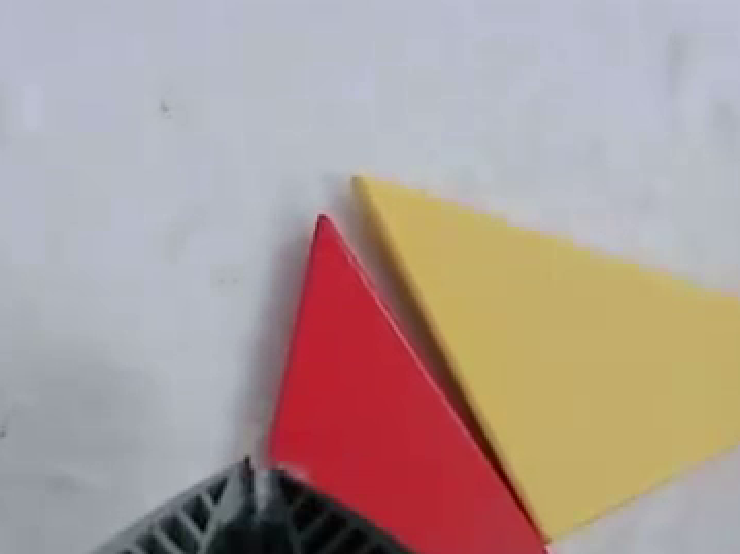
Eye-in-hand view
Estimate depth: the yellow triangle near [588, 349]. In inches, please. Around 6.0in
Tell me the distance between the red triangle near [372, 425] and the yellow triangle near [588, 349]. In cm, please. Around 3.7cm
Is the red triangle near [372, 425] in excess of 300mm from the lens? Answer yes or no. No
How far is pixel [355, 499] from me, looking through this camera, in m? Around 0.147m
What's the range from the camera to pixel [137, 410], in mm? Around 153mm
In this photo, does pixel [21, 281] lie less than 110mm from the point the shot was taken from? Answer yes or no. No
